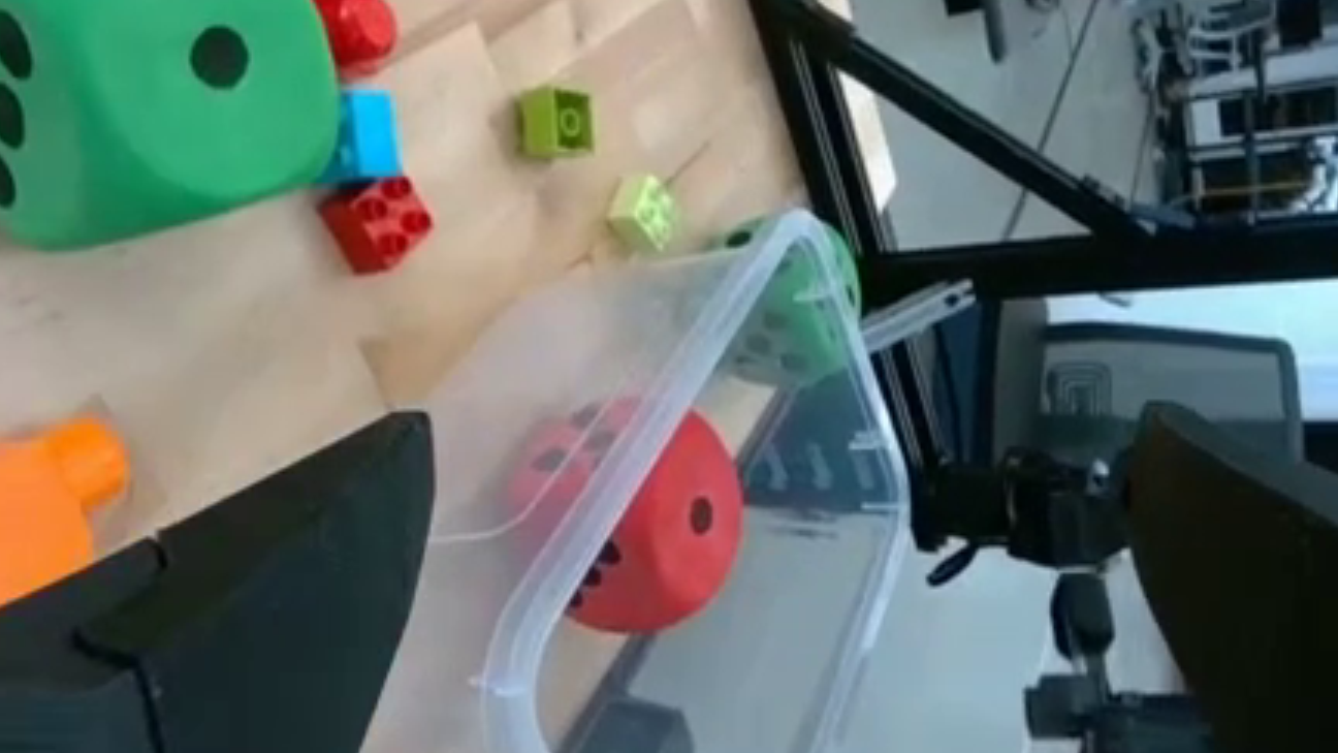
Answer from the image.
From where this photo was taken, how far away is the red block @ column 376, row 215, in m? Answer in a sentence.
Measured from the camera, the red block @ column 376, row 215 is 0.384 meters away.
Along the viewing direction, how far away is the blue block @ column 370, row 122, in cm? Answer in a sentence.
The z-distance from the camera to the blue block @ column 370, row 122 is 37.2 centimeters.
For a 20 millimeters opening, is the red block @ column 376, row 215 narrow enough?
no
